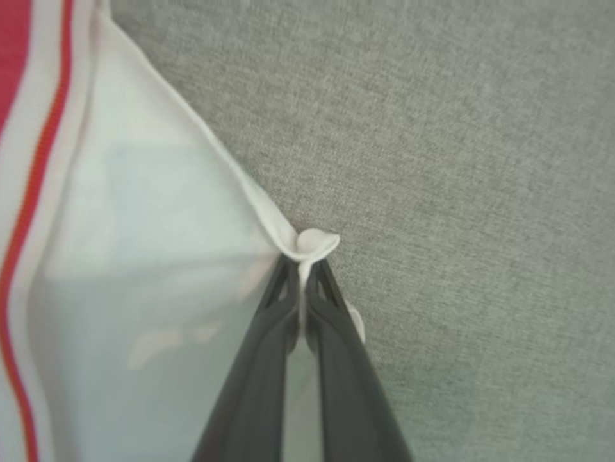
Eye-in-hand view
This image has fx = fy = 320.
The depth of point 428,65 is 9.6 cm.
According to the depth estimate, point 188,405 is 9.3 cm from the camera.
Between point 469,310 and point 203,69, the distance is 11.3 cm.
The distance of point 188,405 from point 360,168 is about 8.8 cm.
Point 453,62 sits 9.8 cm from the camera.
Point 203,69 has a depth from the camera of 7.9 cm.
